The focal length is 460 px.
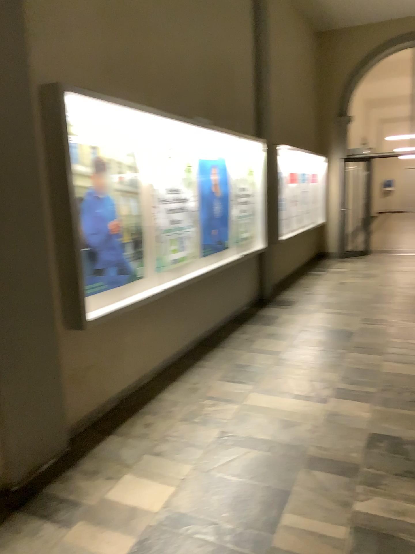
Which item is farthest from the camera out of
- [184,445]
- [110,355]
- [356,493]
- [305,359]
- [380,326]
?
[380,326]

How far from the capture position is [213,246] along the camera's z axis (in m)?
4.89

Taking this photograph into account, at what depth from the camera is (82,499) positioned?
2.40 m

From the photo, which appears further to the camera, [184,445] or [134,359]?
[134,359]

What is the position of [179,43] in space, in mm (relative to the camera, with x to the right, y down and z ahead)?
(-244, -2044, 4121)

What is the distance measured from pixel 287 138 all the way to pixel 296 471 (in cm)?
182

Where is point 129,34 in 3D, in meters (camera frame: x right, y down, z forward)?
(-0.57, -1.76, 3.42)

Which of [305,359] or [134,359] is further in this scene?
[305,359]

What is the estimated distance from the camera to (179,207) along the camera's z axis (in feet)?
13.6

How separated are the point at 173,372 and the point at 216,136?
2.40m

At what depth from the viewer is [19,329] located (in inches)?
96.8

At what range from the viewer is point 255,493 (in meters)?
2.39

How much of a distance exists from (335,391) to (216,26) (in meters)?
3.77

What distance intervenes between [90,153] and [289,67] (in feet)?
4.41

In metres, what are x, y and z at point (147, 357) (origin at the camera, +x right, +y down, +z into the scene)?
(-0.49, 0.71, 3.81)

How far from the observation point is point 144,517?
2.24 metres

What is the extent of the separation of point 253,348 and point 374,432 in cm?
179

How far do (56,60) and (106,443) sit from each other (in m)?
2.38

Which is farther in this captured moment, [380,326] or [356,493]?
[380,326]

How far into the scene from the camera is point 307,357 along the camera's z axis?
4.27m

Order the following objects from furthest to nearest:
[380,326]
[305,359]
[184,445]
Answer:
1. [380,326]
2. [305,359]
3. [184,445]

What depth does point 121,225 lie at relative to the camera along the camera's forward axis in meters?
3.33

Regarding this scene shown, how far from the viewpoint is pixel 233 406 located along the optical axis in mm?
3365
